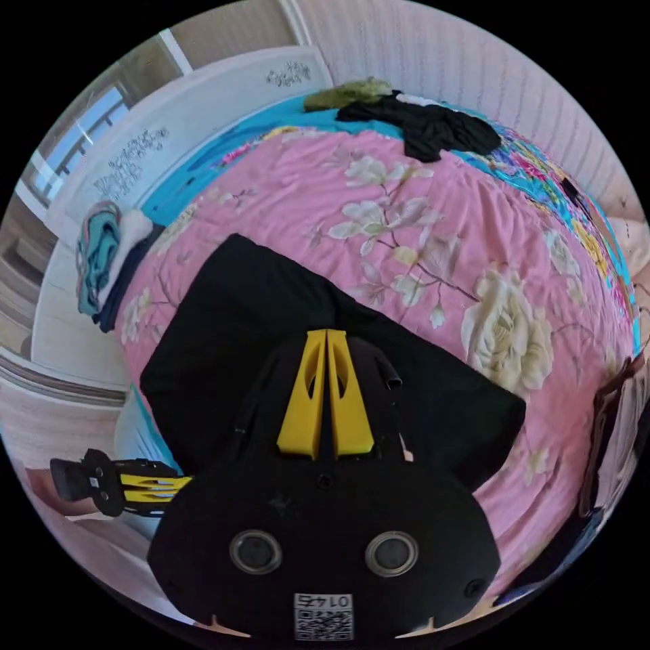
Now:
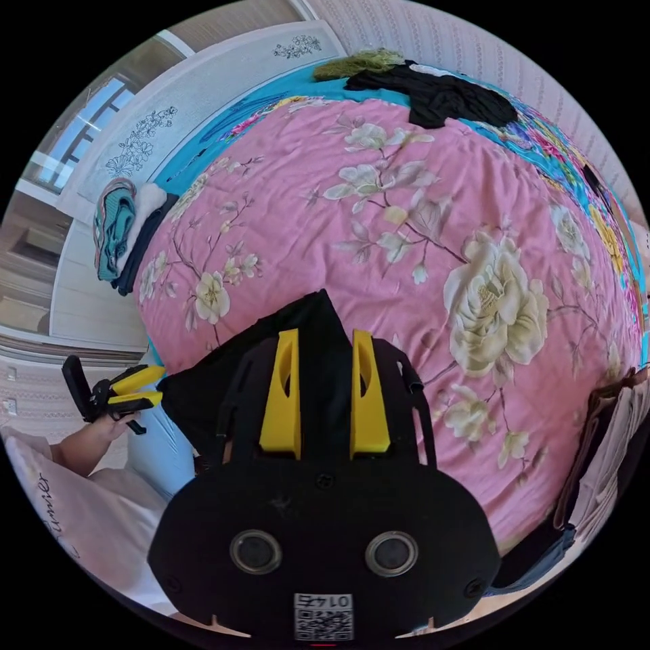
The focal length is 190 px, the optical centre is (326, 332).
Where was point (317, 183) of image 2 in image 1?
[319, 220]
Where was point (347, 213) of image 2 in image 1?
[355, 254]
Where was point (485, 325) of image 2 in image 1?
[500, 360]
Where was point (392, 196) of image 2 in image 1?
[400, 235]
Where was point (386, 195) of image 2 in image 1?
[394, 234]
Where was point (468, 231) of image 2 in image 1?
[478, 269]
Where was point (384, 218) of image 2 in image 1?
[394, 259]
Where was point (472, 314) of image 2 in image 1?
[488, 351]
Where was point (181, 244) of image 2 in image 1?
[167, 281]
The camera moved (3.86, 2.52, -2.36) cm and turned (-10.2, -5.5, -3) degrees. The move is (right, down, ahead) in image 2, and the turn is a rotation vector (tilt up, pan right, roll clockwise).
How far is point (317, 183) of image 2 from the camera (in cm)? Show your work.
Match in image 1: (319, 220)
Lens distortion: too large to triangulate
Estimated depth ≈ 25.5 cm
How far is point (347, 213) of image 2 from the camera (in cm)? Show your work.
Match in image 1: (355, 254)
Lens distortion: too large to triangulate
Estimated depth ≈ 23.9 cm
